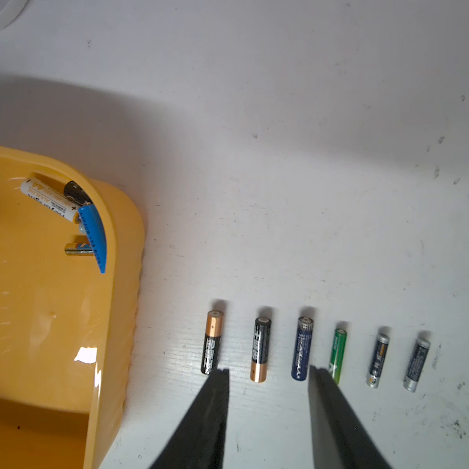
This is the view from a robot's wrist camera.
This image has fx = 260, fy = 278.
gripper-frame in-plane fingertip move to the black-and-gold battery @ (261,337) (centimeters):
left by 0.4 and down by 7.9
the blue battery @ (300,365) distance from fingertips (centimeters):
13.5
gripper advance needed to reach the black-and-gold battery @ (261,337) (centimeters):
9.4
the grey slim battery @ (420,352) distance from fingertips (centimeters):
18.5
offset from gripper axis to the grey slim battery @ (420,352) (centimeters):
right by 12.9 and down by 9.4
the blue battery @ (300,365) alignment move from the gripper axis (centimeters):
right by 2.8 and down by 10.0
